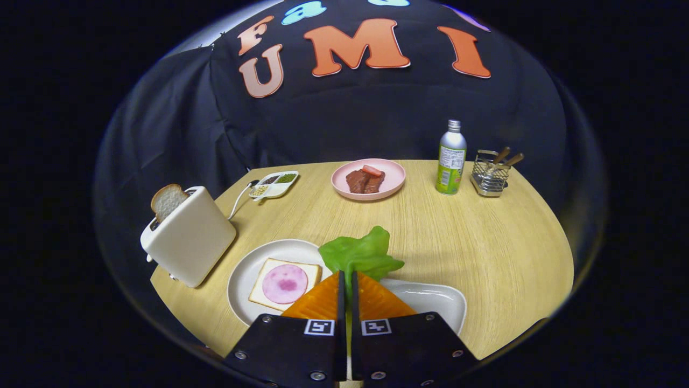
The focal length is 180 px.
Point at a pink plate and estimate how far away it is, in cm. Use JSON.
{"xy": [393, 170], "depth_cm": 50.2}
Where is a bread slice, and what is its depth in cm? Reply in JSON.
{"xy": [312, 270], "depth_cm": 24.9}
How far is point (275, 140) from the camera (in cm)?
79.7
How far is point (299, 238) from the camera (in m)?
0.350
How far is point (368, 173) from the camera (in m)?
0.465
